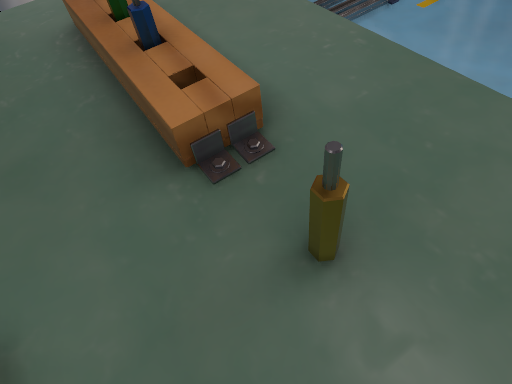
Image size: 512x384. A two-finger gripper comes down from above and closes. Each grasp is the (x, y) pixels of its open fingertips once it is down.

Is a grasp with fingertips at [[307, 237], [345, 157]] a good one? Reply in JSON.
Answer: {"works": true}

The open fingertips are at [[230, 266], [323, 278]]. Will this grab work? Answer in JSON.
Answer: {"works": false, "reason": "misses"}

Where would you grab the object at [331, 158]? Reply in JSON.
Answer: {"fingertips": [[288, 191], [372, 199]]}

